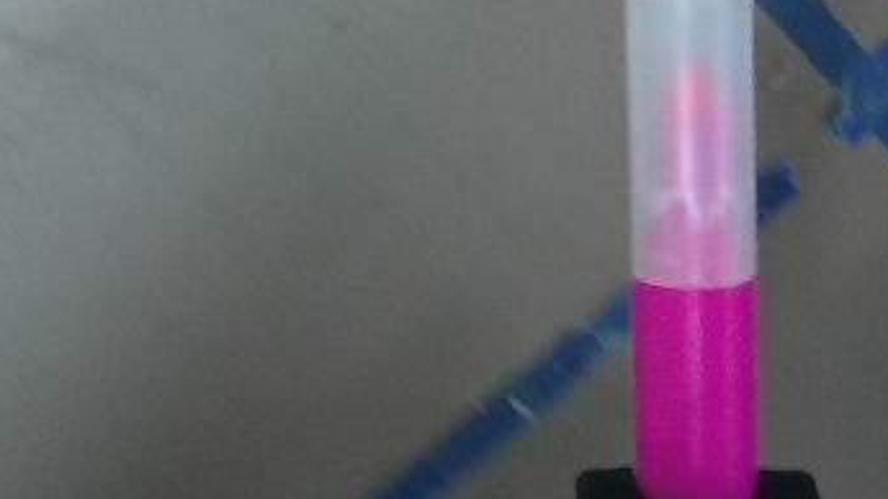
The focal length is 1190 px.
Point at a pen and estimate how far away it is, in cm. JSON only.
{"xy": [688, 32], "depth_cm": 14.6}
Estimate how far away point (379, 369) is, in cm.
23.0
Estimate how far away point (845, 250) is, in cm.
23.4
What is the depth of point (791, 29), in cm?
22.7
